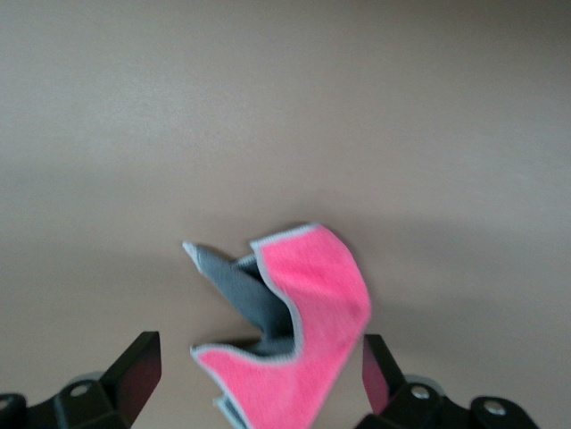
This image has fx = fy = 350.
Relative to my fingertips, how far to the side is the towel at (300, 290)?
A. right 2.2 cm
B. left 2.2 cm

A

how far ahead of the gripper tips is the towel along its axis
A. 11.2 cm
B. 3.5 cm
C. 6.2 cm

A

